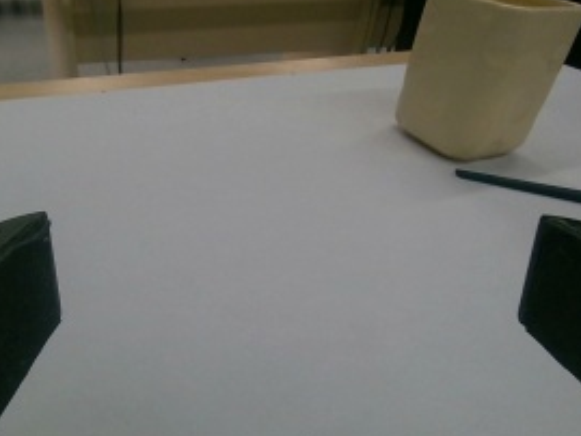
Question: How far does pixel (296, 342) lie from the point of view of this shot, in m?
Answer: roughly 0.208 m

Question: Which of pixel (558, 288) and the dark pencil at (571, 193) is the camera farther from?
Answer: the dark pencil at (571, 193)

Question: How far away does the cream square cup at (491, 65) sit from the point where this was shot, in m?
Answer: roughly 0.328 m

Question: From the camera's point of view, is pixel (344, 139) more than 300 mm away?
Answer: yep

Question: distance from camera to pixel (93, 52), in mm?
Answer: roughly 1485 mm

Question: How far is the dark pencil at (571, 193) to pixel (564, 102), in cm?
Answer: roughly 22.9 cm

